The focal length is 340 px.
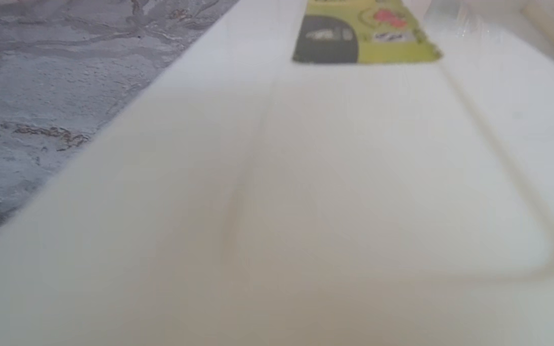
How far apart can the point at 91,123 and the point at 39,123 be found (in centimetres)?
4.4

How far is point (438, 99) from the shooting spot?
0.069 m

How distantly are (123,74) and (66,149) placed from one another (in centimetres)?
8.6

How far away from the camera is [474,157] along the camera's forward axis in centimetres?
5.6

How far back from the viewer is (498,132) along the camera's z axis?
5.9cm

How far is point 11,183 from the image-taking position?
29.9cm

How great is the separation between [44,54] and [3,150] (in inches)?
4.62

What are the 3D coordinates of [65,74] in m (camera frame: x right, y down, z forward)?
(-0.195, -0.088, 0.367)

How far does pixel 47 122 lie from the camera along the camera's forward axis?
0.332 meters

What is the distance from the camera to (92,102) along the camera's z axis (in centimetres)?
34.0

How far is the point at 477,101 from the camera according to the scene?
6.7 centimetres

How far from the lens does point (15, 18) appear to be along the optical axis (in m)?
0.436

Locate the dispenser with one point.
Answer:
(338, 281)

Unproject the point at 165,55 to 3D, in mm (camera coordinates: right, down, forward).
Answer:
(-106, -110, 367)
